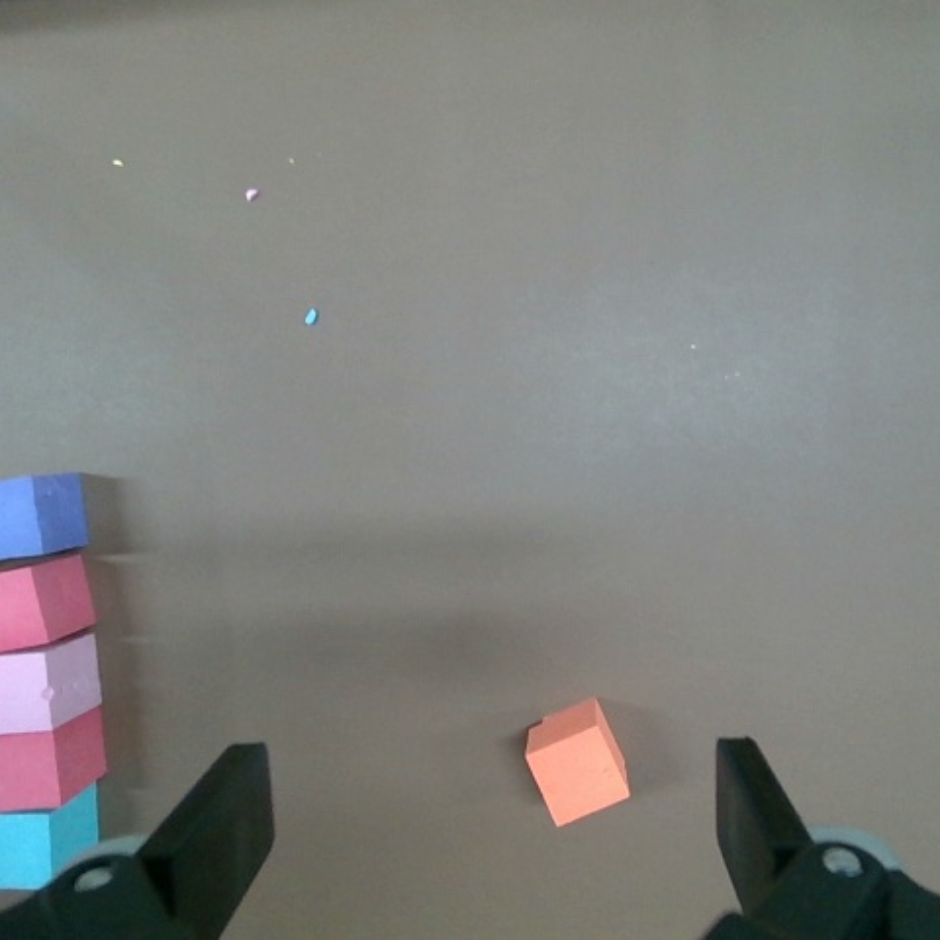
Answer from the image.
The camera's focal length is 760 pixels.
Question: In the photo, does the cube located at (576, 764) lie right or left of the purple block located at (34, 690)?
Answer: Right

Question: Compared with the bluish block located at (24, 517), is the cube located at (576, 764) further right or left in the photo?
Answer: Right

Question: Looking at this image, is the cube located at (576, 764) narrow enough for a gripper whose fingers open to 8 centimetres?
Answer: Yes

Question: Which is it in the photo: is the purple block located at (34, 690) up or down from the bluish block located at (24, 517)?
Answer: Down

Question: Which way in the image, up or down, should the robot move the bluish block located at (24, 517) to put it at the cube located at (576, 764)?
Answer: Down

